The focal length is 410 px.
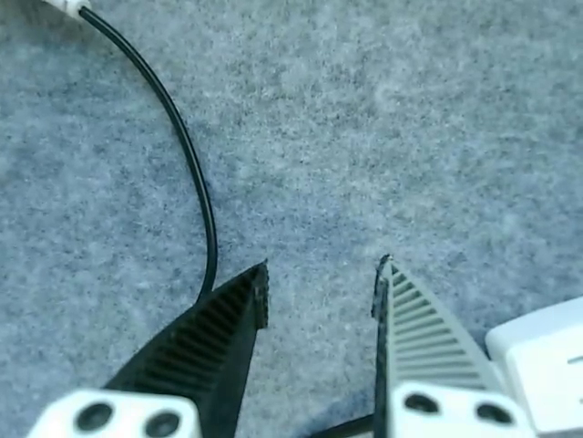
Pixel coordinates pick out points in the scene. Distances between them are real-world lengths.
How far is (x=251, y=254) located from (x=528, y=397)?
92 mm

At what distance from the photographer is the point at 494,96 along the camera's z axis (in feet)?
0.431

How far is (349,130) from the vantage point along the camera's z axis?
136 mm

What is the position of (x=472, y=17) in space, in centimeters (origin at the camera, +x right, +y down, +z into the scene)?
(5.8, -6.4, 13.1)

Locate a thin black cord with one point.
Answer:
[192,164]

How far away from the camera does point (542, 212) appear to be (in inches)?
5.14

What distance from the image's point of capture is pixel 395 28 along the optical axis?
0.134 meters

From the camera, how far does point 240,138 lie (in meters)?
0.140

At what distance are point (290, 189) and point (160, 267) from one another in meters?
0.053

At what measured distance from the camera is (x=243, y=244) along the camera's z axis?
0.141 m

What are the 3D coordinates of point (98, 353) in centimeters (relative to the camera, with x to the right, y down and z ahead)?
(-6.8, 4.7, 14.7)

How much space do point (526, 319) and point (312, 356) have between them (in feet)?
0.225

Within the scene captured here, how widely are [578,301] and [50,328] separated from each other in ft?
0.582

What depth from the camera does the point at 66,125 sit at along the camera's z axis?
0.146 metres

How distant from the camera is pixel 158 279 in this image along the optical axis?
144 millimetres
